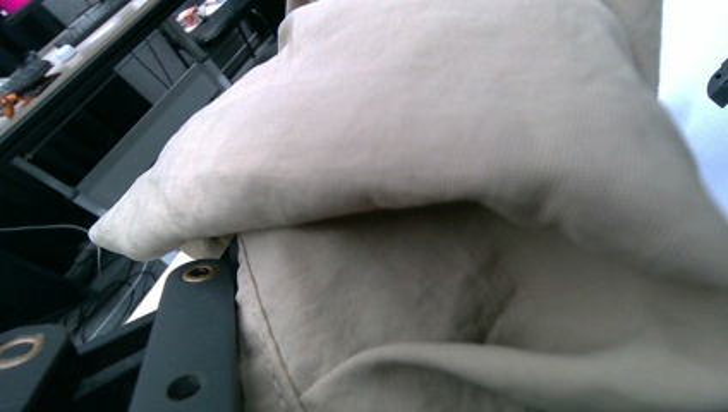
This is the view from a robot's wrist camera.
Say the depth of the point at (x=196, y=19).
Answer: Approx. 1.94 metres
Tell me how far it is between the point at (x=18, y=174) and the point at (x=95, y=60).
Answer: Approx. 0.72 metres
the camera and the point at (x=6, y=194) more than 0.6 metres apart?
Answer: Yes
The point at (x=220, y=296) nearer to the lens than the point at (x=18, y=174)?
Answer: Yes
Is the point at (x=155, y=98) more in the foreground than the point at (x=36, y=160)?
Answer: No
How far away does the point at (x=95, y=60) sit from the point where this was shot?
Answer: Approx. 0.94 metres
